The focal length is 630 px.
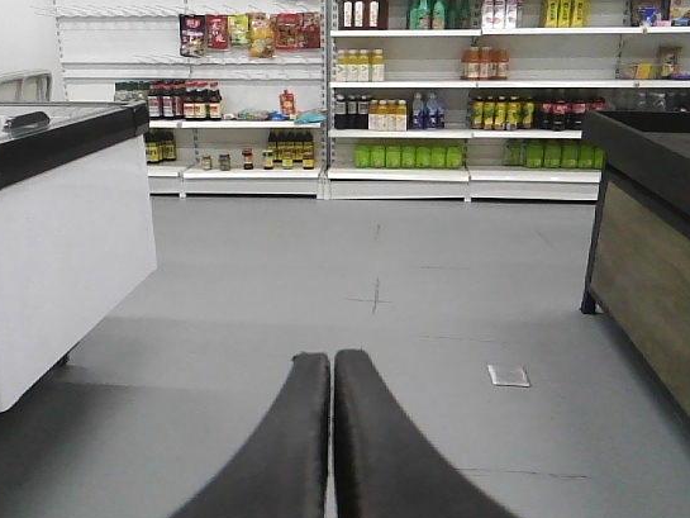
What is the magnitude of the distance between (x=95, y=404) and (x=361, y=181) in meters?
2.430

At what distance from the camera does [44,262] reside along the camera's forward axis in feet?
4.368

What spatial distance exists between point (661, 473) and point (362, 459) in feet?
5.727

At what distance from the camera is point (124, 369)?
200.2cm

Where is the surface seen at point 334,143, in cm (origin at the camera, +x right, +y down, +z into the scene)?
(-7.0, -77.3, 417.2)

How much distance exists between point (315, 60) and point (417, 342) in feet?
8.176

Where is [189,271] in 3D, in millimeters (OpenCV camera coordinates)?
(-701, 57, 2801)

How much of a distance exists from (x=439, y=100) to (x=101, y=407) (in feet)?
9.254

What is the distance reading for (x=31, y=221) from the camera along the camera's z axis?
1.271 metres

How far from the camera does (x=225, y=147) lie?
4.230 m

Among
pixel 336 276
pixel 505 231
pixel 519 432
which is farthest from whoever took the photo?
pixel 505 231

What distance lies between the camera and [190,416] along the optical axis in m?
1.769

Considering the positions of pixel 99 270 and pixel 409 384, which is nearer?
pixel 99 270

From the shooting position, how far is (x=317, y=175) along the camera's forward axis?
394.4 centimetres

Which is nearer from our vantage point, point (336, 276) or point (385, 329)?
point (385, 329)

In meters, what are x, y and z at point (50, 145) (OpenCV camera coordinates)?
(-0.626, -0.242, 1.314)

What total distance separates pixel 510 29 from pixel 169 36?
2.169 meters

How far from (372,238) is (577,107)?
1.602 meters

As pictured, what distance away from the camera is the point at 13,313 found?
48.70 inches

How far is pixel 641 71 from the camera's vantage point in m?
3.786

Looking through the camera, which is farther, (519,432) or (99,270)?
(519,432)

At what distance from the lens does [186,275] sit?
108.38 inches

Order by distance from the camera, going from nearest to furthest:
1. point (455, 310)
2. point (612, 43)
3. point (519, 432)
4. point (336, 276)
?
point (519, 432) → point (455, 310) → point (336, 276) → point (612, 43)
